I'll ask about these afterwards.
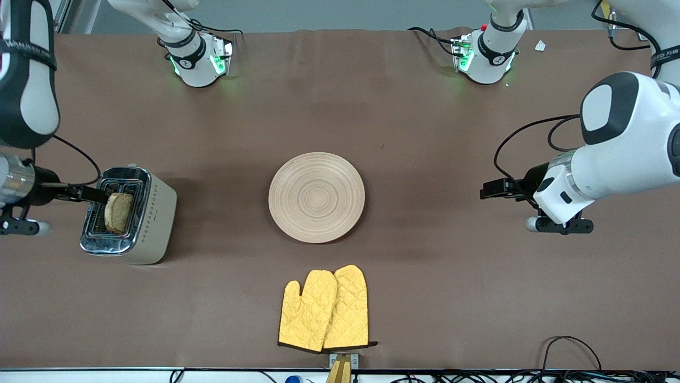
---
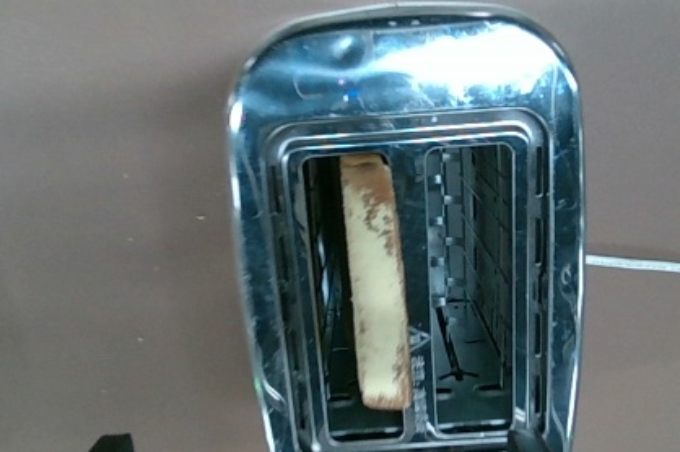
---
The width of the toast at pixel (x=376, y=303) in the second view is 2.4 centimetres.
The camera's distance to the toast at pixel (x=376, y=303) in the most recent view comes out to 28.0 centimetres.
